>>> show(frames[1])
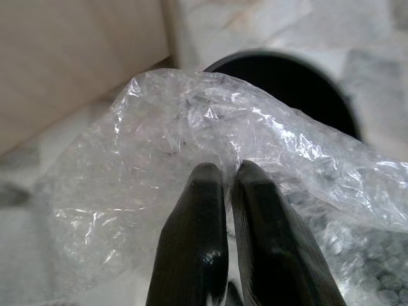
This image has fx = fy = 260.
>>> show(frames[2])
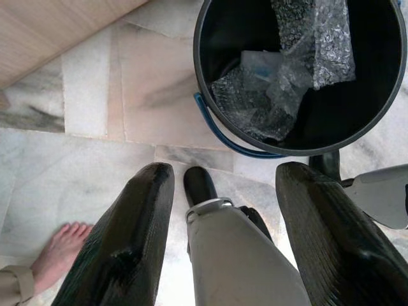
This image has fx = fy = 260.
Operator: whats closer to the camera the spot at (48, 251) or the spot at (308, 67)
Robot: spot at (308, 67)
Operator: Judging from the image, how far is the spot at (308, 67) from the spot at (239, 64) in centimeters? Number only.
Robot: 18.9
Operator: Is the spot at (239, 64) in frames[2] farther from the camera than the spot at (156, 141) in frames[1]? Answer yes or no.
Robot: Yes.
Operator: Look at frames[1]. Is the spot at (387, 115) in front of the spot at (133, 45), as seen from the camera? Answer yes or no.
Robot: No.
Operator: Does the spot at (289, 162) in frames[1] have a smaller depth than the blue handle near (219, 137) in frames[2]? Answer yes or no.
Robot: Yes.
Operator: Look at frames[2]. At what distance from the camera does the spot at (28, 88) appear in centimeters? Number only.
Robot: 64.5
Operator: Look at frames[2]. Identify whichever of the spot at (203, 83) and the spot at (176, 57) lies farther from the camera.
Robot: spot at (176, 57)
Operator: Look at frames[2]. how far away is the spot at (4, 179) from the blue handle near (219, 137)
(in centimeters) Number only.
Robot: 58.0
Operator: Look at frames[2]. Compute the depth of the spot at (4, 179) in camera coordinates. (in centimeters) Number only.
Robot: 63.9
